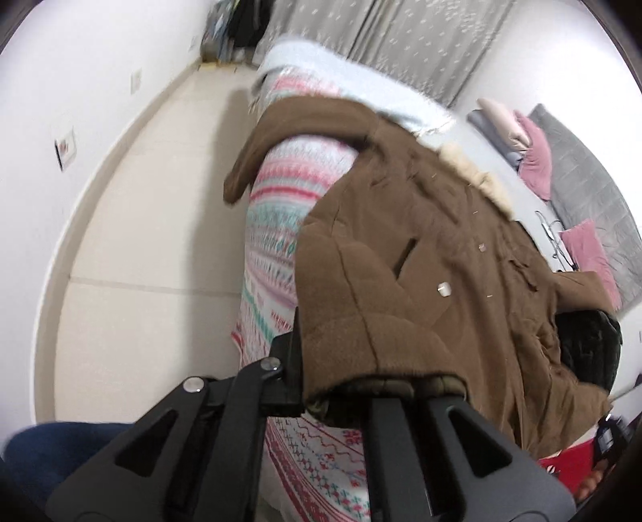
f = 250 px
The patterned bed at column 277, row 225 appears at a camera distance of 0.257 m.
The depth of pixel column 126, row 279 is 0.528 m.
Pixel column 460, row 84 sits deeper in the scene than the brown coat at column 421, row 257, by 1.554 m.
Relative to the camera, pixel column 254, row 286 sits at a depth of 0.251 m.
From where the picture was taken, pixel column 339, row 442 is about 0.142 m away.
